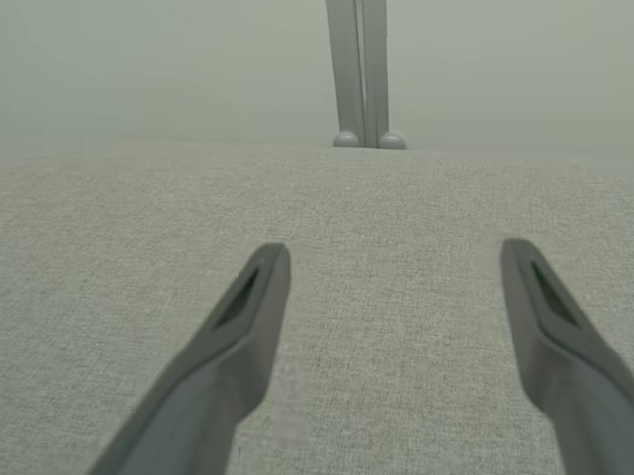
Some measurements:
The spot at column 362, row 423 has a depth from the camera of 23.6 cm.
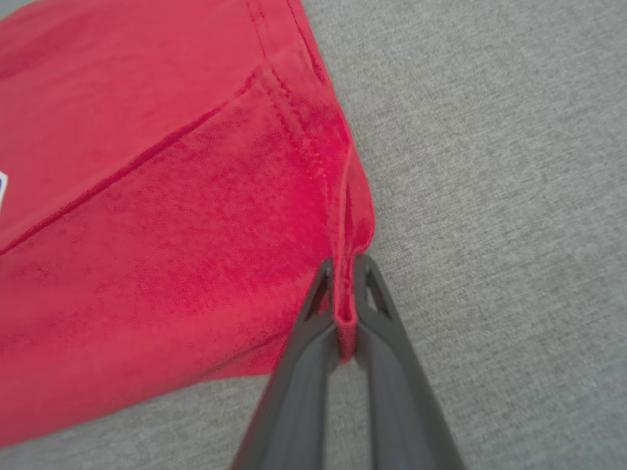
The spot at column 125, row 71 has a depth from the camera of 16.2 cm.
